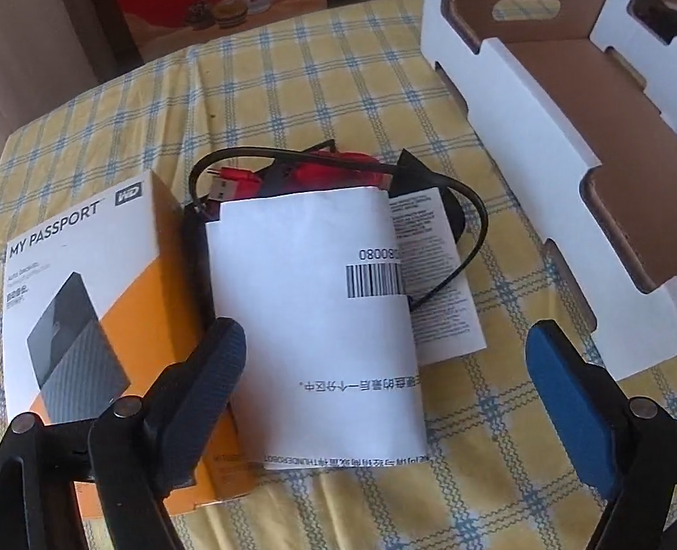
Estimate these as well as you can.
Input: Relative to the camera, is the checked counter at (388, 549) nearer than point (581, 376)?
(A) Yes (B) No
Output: B
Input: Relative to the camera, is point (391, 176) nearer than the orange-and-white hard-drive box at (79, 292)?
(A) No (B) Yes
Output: A
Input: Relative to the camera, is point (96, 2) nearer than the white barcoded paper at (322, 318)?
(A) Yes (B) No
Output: B
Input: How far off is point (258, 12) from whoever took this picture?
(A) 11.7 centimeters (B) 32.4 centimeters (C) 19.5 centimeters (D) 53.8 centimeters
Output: D
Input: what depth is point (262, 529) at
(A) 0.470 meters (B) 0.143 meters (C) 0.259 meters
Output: B
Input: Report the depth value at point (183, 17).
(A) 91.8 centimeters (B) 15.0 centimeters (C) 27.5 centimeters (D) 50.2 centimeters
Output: D
